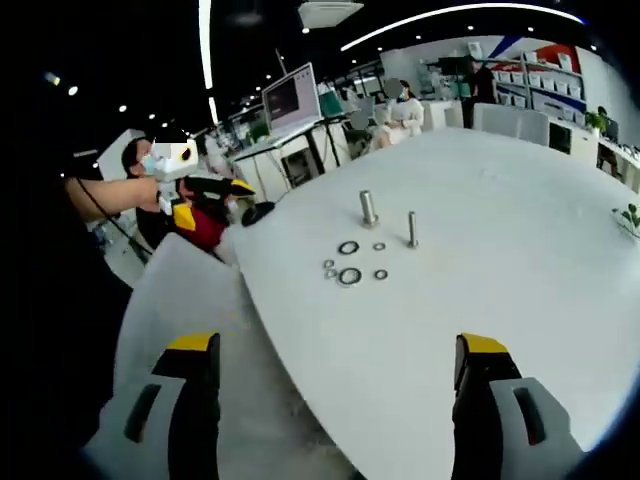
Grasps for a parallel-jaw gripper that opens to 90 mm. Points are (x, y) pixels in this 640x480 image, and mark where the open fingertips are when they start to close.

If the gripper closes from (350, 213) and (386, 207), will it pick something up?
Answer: Yes

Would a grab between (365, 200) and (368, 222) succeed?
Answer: Yes

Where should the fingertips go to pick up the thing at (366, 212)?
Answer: [[357, 211], [379, 208]]

